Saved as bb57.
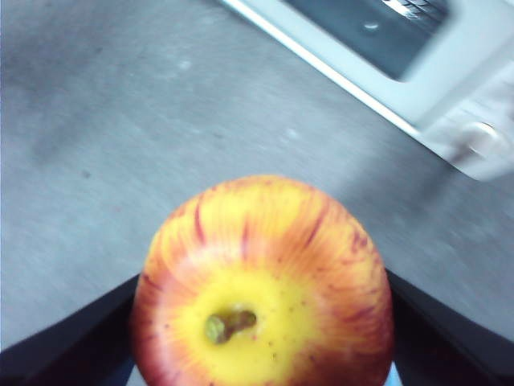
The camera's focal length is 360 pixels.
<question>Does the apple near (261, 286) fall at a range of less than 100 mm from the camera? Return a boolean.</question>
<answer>true</answer>
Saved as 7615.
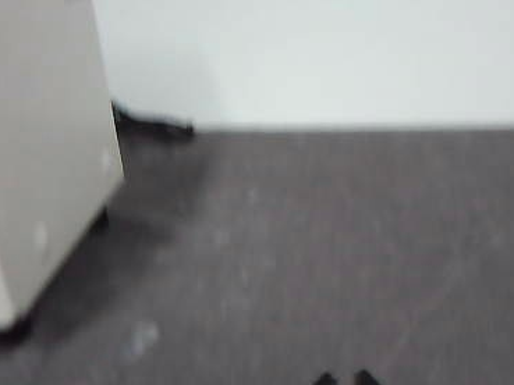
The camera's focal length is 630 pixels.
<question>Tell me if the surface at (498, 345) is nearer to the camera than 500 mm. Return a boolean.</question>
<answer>true</answer>
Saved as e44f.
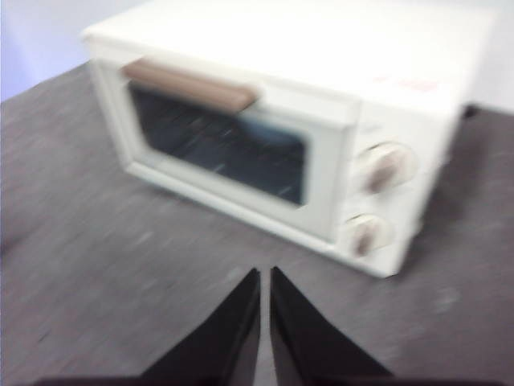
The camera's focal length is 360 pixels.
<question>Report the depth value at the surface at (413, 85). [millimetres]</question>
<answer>Somewhere near 250 mm.</answer>
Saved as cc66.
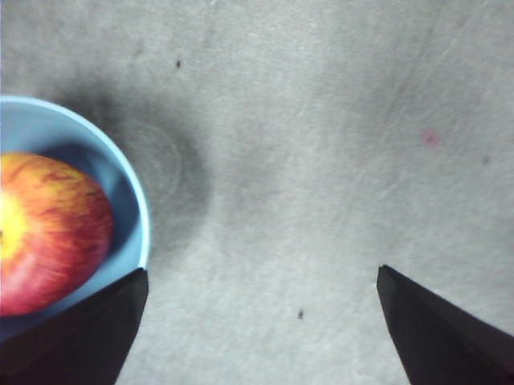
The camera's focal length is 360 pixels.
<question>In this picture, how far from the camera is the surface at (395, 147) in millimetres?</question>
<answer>223 mm or so.</answer>
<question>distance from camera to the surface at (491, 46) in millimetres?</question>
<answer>About 229 mm.</answer>
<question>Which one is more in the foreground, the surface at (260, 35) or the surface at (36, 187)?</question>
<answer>The surface at (36, 187) is closest.</answer>
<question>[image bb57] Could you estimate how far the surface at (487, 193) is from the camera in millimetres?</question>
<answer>The surface at (487, 193) sits about 325 mm away.</answer>
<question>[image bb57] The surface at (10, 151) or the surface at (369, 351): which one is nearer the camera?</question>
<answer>The surface at (369, 351) sits closer.</answer>
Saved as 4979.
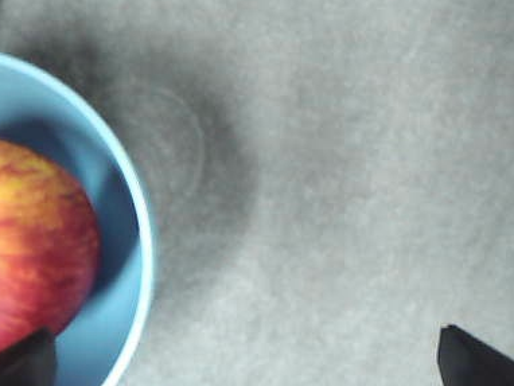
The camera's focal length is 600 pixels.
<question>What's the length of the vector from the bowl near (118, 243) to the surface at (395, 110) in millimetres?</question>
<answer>About 107 mm apart.</answer>
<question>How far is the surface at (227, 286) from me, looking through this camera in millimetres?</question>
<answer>Estimated at 216 mm.</answer>
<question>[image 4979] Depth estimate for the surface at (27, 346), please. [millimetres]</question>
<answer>That's 111 mm.</answer>
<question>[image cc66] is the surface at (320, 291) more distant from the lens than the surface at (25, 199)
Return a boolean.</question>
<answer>true</answer>
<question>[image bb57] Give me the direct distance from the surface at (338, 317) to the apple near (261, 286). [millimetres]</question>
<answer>Approximately 17 mm.</answer>
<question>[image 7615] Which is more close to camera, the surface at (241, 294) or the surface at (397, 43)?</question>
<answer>The surface at (241, 294), I think.</answer>
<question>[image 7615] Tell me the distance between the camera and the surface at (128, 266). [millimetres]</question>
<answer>Looks like 451 mm.</answer>
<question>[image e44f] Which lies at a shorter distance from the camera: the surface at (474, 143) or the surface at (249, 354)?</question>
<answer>The surface at (249, 354), by the look of it.</answer>
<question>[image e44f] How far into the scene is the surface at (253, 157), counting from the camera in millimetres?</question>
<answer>It's 353 mm away.</answer>
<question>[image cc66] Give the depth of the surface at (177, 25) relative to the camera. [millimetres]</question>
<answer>The depth is 217 mm.</answer>
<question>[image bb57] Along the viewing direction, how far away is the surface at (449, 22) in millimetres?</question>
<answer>I'd say 196 mm.</answer>
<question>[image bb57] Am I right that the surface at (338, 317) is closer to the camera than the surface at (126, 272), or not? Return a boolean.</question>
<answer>true</answer>
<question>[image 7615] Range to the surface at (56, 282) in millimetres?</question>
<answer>That's 436 mm.</answer>
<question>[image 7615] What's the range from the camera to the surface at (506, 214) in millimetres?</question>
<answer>Maybe 498 mm.</answer>
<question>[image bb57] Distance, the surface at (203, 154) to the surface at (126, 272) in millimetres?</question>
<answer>The distance is about 121 mm.</answer>
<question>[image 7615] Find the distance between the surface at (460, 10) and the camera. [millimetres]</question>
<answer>Approximately 655 mm.</answer>
